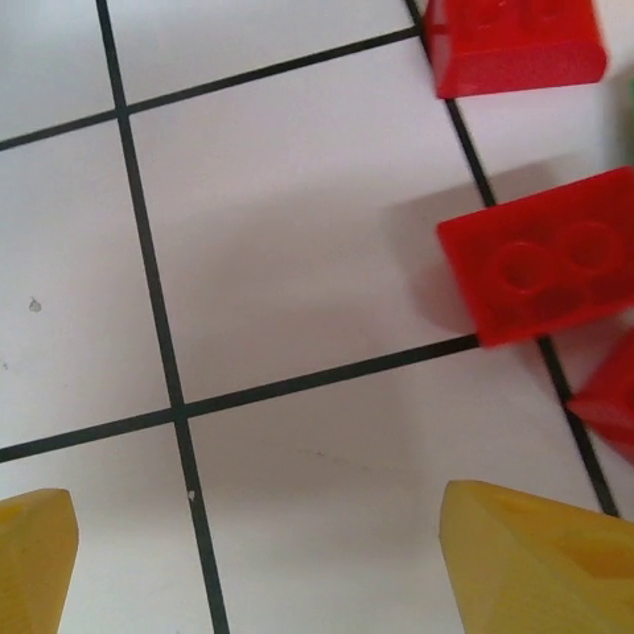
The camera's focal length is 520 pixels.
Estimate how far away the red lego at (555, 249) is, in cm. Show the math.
Actual size ≈ 3.2 cm
Edge pixels: (539, 193), (578, 323)
Size in pixels = √((578 − 539)² + (323 − 193)²) = 136 px
Depth = focal length × actual size / size in pixels = 520 × 3.2 / 136 = 12.2 cm
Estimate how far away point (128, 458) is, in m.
0.143
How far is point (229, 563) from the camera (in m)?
0.133
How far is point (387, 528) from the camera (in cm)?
13.1
